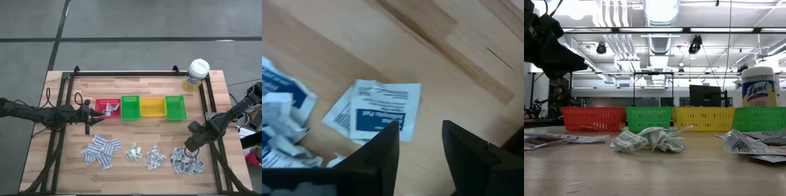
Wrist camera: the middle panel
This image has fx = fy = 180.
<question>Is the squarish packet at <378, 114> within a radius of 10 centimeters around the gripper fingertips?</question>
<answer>Yep</answer>
